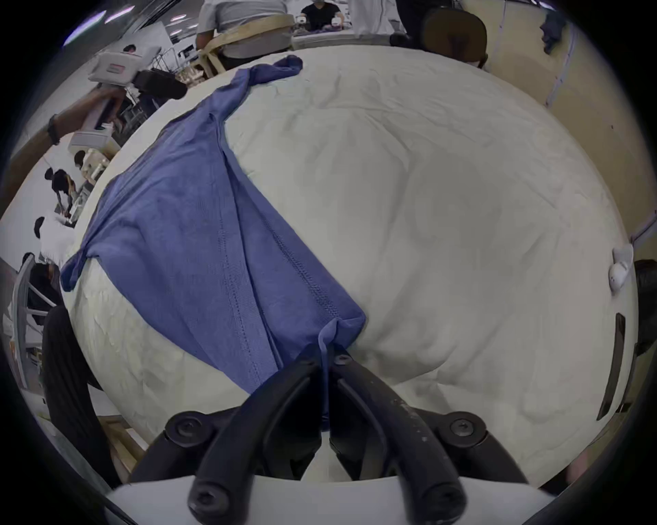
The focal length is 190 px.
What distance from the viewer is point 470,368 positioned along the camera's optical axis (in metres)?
0.080

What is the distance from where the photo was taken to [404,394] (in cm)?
8.2

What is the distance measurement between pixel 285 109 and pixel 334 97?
66 millimetres

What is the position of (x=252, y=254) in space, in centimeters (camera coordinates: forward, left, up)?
(12.1, 5.0, 0.5)

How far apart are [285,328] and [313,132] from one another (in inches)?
7.01

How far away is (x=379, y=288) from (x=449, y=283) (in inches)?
1.69

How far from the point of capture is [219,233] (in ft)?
0.427

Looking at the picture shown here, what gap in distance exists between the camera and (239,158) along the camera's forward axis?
0.547 ft

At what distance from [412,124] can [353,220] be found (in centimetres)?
14.1

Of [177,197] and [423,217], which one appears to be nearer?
[423,217]

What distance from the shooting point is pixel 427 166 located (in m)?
0.132

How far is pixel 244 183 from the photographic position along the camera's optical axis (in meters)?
0.150

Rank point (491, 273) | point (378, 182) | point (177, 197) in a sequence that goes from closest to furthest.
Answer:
point (491, 273) < point (378, 182) < point (177, 197)

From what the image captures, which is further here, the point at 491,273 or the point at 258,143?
the point at 258,143

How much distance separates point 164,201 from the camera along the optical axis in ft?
0.510

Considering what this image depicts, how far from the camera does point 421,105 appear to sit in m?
0.172

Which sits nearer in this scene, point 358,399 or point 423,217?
point 358,399

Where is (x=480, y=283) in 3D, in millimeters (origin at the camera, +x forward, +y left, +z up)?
(96, -94, -13)

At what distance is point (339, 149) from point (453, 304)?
0.148 meters

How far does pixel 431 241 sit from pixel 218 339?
0.151 m

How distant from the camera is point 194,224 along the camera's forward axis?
0.450 feet

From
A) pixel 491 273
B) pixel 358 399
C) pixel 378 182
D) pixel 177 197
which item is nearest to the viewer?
pixel 358 399

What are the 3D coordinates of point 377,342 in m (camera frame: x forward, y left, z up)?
(0.095, -0.025, -0.042)
